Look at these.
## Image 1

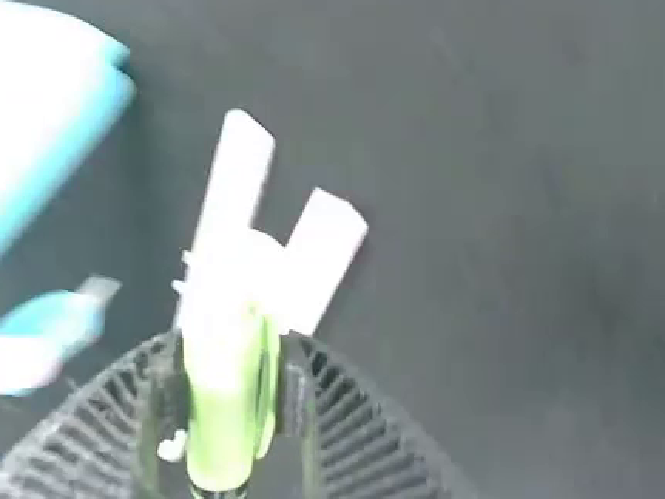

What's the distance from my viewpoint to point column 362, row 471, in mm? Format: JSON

{"estimate_mm": 96}

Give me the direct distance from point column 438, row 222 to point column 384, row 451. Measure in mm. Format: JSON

{"estimate_mm": 210}

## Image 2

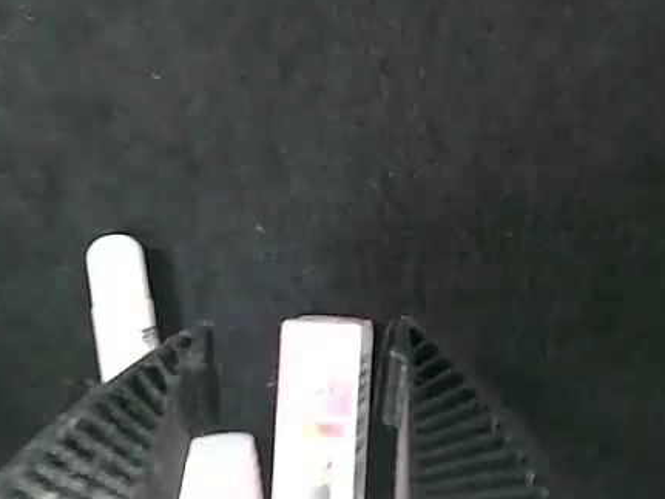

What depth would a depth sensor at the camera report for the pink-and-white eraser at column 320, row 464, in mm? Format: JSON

{"estimate_mm": 139}

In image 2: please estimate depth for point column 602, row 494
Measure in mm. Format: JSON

{"estimate_mm": 144}

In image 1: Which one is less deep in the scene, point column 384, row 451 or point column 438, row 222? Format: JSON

{"estimate": "point column 384, row 451"}

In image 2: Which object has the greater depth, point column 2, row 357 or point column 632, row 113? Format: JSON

{"estimate": "point column 2, row 357"}

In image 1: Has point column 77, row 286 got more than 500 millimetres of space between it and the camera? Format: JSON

{"estimate": false}

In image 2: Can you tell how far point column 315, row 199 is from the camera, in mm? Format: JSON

{"estimate_mm": 157}

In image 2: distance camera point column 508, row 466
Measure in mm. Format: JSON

{"estimate_mm": 98}

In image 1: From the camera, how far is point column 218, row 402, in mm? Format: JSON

{"estimate_mm": 123}

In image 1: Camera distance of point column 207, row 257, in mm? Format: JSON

{"estimate_mm": 301}

